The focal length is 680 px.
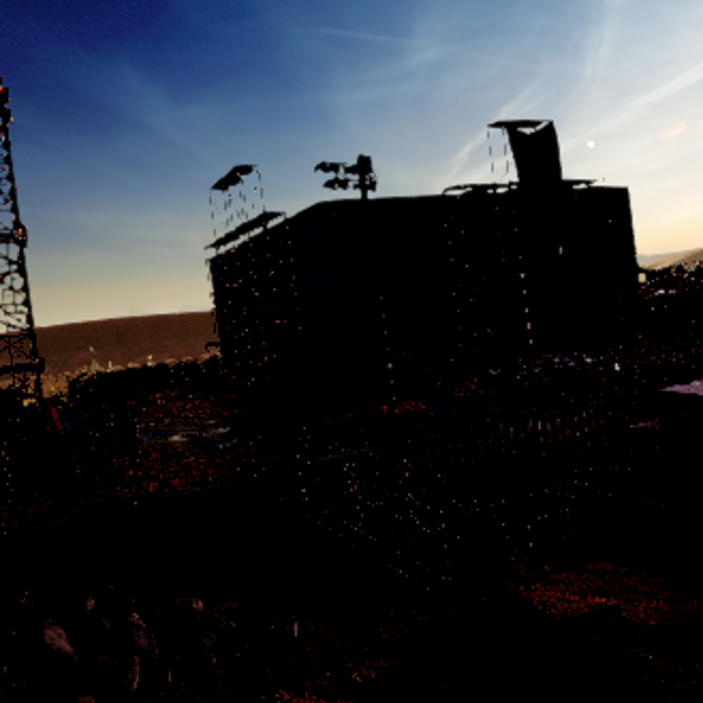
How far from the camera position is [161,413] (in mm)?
47007

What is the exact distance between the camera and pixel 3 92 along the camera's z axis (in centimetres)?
2484

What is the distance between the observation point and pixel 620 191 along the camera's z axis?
48.4 metres

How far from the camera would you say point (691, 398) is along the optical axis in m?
12.9
